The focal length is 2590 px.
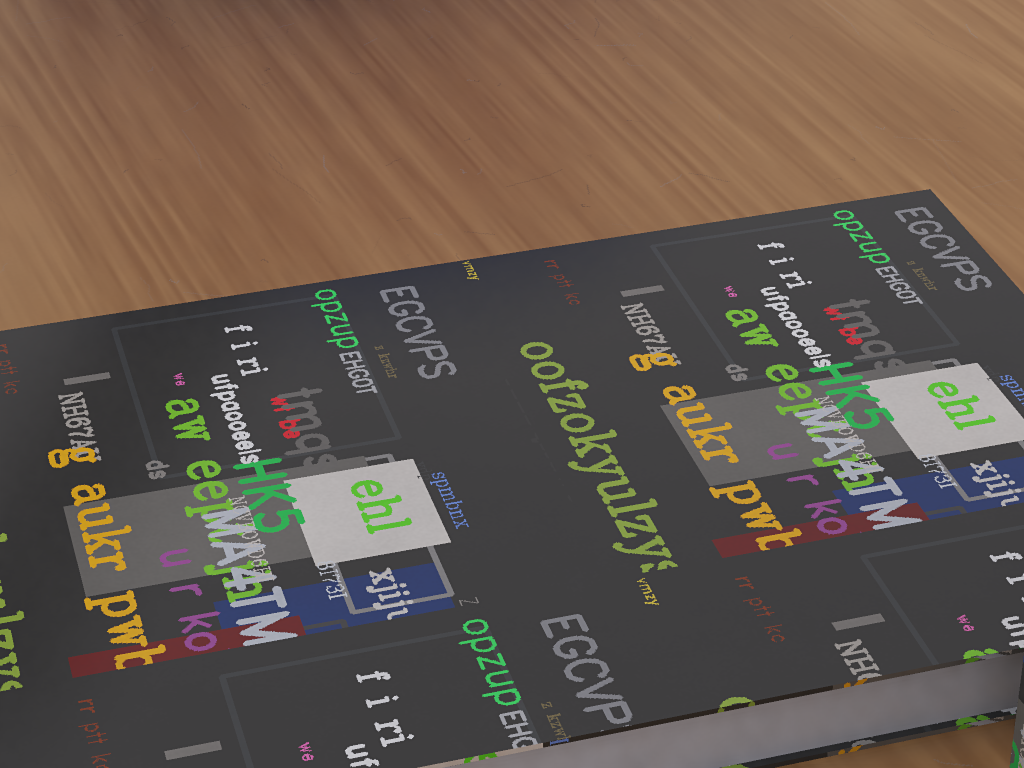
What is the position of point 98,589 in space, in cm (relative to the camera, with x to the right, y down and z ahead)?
(-6.9, 3.4, 43.3)

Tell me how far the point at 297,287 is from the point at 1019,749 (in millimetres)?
179

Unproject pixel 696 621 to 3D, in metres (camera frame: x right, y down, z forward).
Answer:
(0.030, 0.039, 0.425)

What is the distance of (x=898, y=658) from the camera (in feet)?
1.366

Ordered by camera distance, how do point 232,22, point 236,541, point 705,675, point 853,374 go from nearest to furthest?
point 705,675 → point 236,541 → point 853,374 → point 232,22

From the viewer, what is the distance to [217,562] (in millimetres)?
439

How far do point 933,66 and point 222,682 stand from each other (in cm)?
29.2

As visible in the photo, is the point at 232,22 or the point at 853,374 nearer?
the point at 853,374

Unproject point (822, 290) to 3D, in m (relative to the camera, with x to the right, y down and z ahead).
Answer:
(0.061, -0.019, 0.513)

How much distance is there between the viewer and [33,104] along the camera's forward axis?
24.27 inches

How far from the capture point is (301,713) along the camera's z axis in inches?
15.98

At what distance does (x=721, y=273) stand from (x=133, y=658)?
0.521 ft

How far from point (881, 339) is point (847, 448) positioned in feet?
0.126

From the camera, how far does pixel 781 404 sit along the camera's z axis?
1.570ft

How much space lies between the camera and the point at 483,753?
39.8cm

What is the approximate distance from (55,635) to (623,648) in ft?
0.304

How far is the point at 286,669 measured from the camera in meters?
0.415

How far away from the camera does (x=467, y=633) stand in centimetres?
42.2

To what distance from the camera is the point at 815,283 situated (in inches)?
20.28

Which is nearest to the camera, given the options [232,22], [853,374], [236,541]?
[236,541]

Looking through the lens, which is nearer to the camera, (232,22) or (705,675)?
(705,675)

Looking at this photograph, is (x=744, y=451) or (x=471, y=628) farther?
(x=744, y=451)
